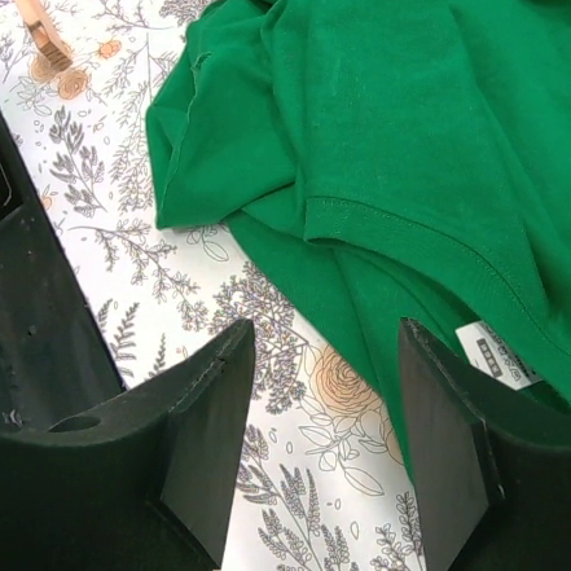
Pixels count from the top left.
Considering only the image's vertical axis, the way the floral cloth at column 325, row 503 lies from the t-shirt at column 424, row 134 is down.
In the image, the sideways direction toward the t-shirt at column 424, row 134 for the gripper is right.
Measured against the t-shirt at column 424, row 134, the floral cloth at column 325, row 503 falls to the left in the image.
